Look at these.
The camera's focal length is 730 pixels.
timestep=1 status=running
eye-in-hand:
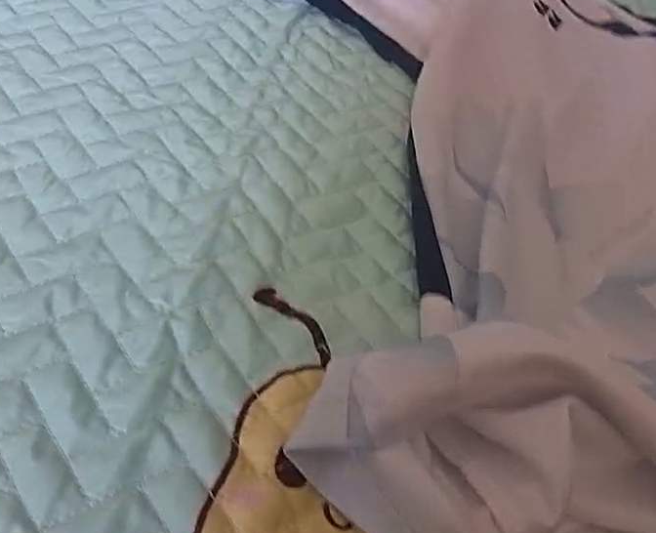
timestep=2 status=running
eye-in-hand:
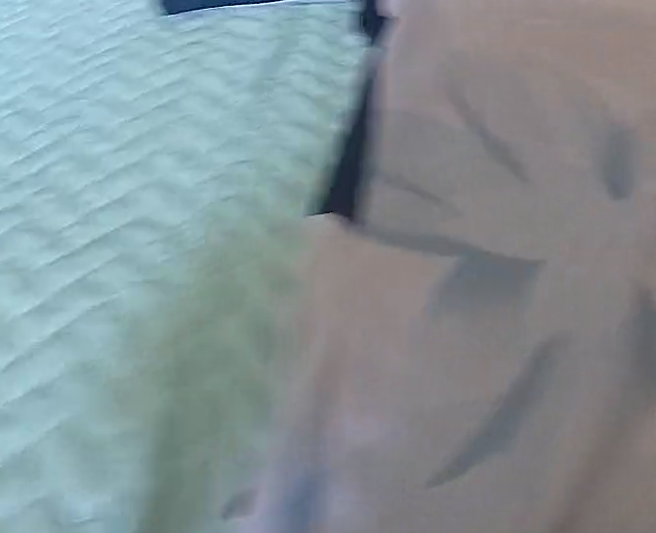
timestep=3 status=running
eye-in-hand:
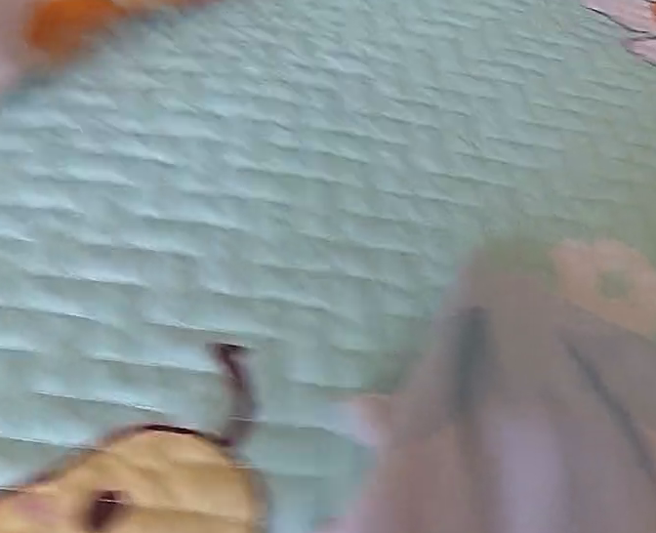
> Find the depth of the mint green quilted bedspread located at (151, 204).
9.2 inches
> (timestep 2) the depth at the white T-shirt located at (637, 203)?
8.7 inches
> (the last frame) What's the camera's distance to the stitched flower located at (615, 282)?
10.9 inches
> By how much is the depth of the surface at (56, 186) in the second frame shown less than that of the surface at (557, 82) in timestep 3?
3.8 inches
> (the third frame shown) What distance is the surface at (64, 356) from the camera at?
7.6 inches
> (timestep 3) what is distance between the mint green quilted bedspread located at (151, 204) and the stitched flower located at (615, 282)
7.1 inches
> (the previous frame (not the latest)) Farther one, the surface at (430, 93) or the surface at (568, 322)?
the surface at (430, 93)
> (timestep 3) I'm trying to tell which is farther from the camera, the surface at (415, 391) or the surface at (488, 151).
the surface at (488, 151)
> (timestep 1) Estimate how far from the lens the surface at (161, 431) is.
7.9 inches
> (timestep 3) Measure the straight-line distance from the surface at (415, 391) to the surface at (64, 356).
4.1 inches
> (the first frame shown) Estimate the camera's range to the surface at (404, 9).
16.2 inches
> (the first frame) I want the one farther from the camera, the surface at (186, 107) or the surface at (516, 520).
the surface at (186, 107)
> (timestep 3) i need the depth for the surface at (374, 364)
8.6 inches
